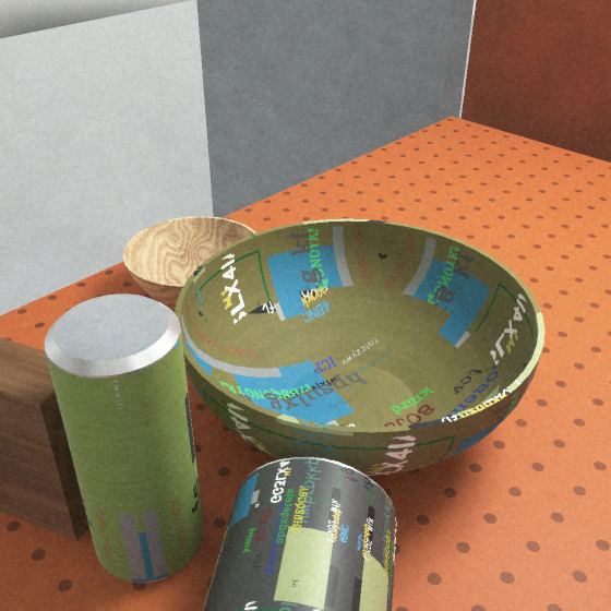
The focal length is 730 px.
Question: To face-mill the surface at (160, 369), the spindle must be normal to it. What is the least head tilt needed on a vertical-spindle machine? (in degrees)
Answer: 90

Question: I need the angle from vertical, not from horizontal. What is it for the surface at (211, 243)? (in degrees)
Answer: 30

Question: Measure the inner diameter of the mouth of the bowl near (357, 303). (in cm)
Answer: 19.4

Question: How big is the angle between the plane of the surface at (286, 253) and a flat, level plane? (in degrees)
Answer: 78

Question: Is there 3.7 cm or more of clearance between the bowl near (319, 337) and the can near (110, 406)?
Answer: No.

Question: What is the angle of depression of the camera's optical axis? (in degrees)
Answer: 35

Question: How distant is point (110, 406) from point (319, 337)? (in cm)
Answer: 22.2

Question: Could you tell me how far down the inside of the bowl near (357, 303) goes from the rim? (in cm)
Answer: 7.4

